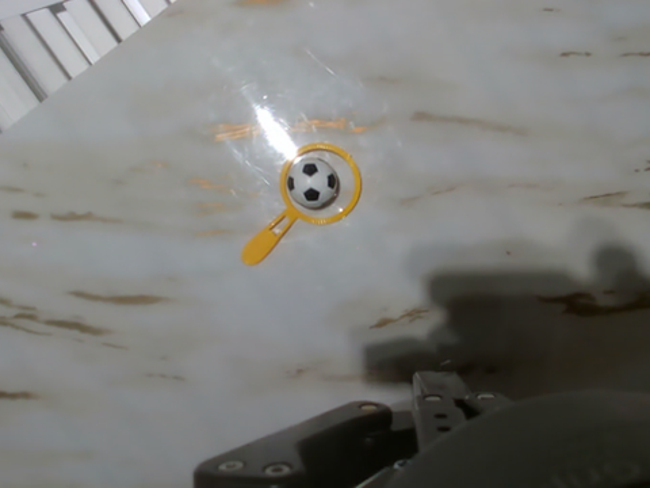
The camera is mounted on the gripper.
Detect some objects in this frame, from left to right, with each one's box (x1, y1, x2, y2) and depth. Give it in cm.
- yellow magnifying glass: [241, 142, 362, 266]; 45.8 cm
- small soccer ball: [287, 157, 339, 209]; 42.1 cm

